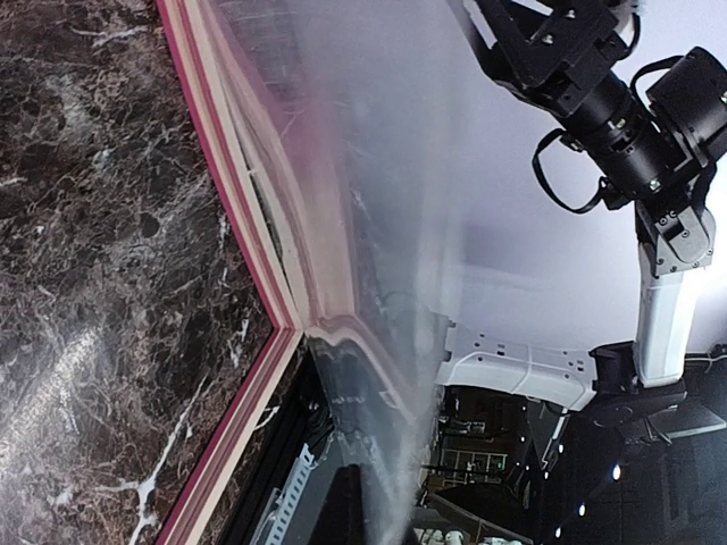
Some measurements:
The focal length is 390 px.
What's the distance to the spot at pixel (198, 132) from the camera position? about 25.9 cm
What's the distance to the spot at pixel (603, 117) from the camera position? about 20.2 cm
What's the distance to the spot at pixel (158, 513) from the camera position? about 21.8 cm
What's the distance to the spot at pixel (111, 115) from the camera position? about 18.6 cm
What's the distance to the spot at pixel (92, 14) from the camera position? about 15.5 cm
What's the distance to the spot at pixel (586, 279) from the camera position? about 56.9 cm
